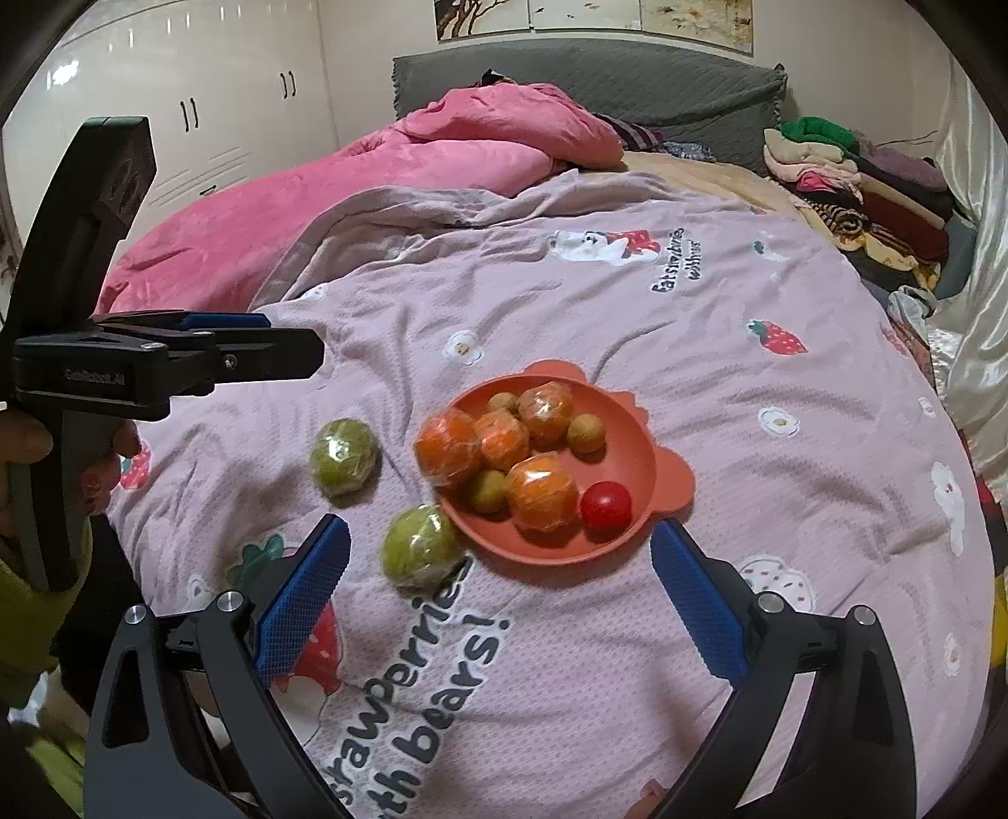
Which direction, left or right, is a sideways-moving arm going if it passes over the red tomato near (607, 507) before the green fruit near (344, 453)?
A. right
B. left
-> B
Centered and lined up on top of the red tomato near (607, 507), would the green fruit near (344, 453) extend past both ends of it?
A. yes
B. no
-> A
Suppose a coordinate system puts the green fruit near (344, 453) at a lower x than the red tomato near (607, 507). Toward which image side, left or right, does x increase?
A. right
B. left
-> A
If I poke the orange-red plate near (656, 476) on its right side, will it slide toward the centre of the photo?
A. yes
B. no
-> A
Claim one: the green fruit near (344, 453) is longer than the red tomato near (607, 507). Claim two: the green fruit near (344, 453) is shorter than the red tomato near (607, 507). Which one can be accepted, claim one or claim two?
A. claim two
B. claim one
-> B
